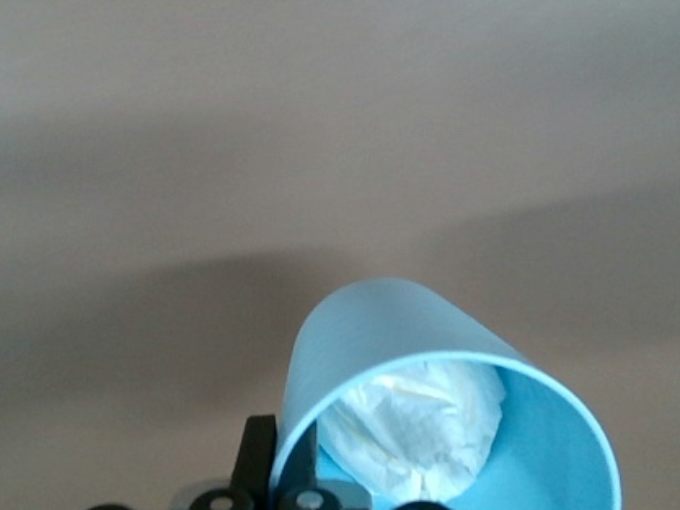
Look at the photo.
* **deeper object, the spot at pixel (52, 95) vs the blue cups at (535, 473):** The spot at pixel (52, 95)
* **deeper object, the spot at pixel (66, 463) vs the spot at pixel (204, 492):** The spot at pixel (66, 463)
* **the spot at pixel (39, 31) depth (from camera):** 24.6 cm
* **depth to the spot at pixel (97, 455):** 30.5 cm
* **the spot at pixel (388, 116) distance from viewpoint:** 26.9 cm
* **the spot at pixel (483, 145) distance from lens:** 27.6 cm
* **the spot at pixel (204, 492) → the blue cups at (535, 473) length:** 9.7 cm
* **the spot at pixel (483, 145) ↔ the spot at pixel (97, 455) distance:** 23.2 cm
